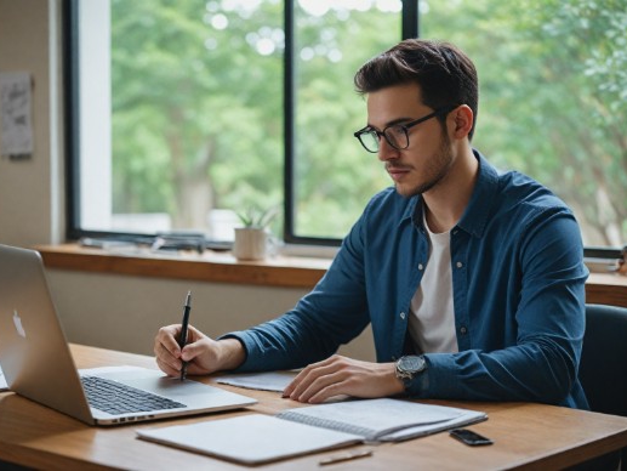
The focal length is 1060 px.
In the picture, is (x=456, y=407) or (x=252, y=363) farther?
(x=252, y=363)

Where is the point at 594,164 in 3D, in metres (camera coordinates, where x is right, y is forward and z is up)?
(1.72, 6.47, 0.43)

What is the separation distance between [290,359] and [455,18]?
5.92 meters

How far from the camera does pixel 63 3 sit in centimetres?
402

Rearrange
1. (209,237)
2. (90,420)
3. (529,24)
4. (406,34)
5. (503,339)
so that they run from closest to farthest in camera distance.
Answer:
1. (90,420)
2. (503,339)
3. (406,34)
4. (209,237)
5. (529,24)

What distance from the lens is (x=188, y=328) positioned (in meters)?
2.12

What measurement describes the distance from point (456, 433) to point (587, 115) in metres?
5.33

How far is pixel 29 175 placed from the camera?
406 cm

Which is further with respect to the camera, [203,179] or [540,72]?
[203,179]

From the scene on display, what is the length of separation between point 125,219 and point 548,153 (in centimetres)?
505

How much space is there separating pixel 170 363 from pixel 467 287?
0.62 meters

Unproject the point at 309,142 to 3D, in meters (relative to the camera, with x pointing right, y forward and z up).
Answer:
(-0.03, 9.62, 0.84)

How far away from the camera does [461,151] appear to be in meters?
2.24

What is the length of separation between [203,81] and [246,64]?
1.77 ft

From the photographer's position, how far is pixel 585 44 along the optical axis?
555 cm

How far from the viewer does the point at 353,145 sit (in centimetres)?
919

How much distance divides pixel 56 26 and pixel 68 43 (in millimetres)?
76

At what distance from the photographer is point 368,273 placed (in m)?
2.36

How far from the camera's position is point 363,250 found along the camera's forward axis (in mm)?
2408

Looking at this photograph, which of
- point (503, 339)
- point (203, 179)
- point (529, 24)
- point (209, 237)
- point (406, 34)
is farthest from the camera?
point (203, 179)

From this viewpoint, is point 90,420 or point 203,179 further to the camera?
point 203,179

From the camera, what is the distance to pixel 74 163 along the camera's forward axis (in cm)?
410

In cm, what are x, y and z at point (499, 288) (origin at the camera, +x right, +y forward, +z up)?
(37, 210, -10)
